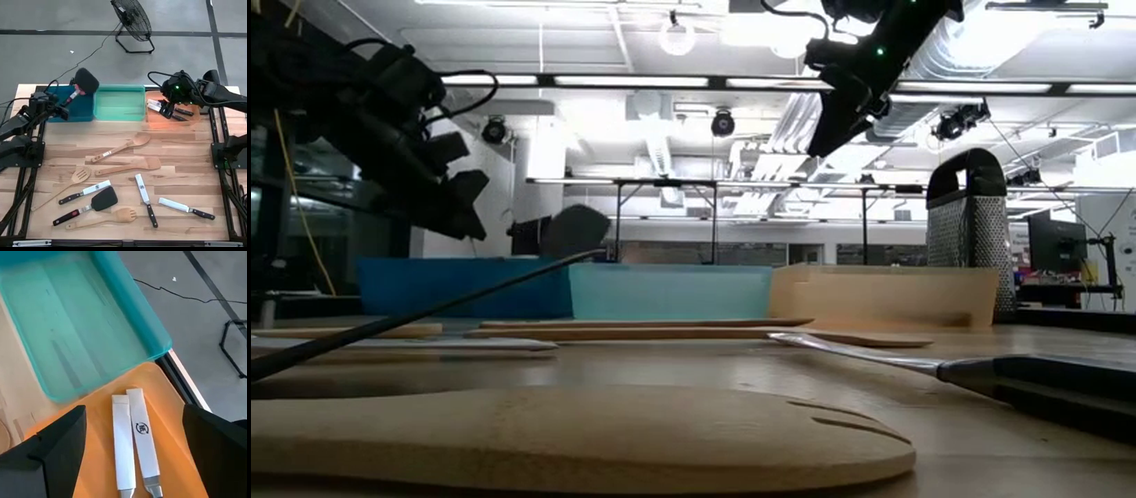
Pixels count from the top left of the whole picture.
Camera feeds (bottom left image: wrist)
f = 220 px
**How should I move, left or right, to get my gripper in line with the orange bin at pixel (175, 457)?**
right

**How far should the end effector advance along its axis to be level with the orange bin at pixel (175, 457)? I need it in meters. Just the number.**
0.167

